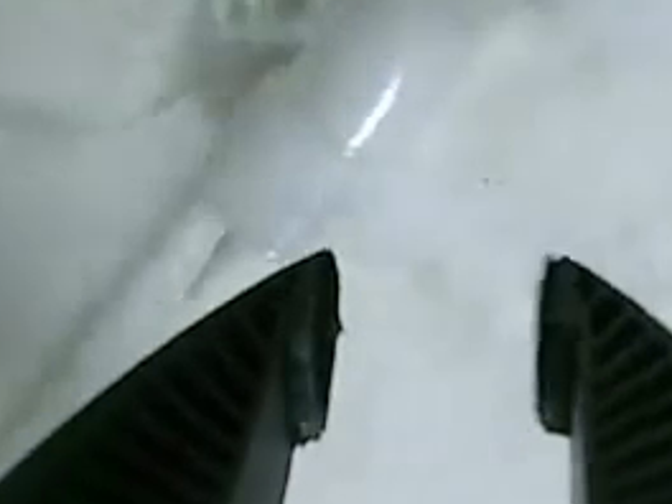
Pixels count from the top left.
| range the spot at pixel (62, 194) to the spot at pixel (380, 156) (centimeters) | 4.8 |
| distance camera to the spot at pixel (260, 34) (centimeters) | 16.0 |
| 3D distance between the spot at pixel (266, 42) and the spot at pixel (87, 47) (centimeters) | 2.5 |
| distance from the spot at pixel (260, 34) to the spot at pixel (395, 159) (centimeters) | 2.6 |
